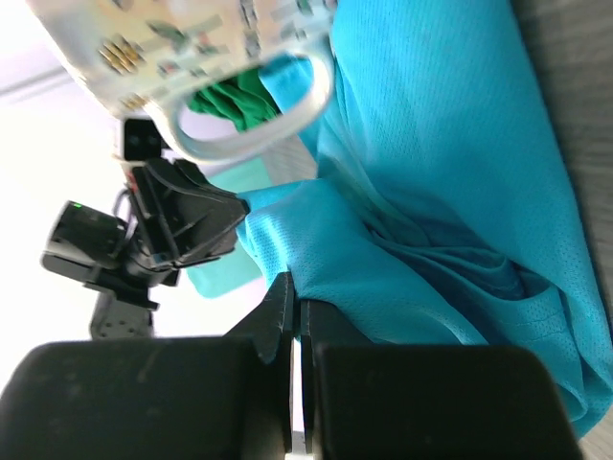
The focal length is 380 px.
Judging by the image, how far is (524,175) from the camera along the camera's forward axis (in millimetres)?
116

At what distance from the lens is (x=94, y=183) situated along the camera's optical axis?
27.48 inches

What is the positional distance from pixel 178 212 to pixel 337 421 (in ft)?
1.04

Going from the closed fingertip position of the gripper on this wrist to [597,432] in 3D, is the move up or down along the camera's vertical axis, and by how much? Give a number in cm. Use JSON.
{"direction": "down", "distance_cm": 6.7}

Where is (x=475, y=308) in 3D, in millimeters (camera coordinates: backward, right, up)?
(-141, 63, -30)

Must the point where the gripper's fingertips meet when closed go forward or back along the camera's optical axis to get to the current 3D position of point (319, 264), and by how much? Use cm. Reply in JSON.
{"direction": "back", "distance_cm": 2.4}

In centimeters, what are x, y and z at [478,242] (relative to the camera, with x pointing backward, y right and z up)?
(-14.7, 6.7, -0.5)

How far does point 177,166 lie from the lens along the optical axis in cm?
33.8

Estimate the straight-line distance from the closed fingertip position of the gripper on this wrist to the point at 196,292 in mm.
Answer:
731

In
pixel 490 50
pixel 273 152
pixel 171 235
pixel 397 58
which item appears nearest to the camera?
pixel 490 50

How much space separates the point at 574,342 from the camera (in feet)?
0.42

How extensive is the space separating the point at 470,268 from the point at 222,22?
0.399 ft

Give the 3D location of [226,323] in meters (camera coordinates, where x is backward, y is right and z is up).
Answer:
(-0.873, -0.190, -0.218)

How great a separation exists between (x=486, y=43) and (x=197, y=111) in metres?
0.49

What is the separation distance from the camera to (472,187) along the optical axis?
131 mm

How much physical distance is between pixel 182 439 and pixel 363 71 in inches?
5.50

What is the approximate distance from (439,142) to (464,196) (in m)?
0.02

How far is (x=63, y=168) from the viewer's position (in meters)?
0.68

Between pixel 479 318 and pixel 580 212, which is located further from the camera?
pixel 479 318

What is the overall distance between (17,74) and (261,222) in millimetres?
661

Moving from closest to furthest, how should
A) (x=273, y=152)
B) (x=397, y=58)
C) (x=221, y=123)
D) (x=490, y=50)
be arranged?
(x=490, y=50) → (x=397, y=58) → (x=273, y=152) → (x=221, y=123)

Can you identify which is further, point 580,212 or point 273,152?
point 273,152

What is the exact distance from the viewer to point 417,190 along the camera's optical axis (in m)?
0.15

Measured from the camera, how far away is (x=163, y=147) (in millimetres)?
377

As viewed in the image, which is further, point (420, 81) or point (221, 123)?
point (221, 123)

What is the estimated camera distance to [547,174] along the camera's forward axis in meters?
0.11

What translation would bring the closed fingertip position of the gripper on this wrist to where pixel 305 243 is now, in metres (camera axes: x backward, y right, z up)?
(0.015, 0.002, 0.013)
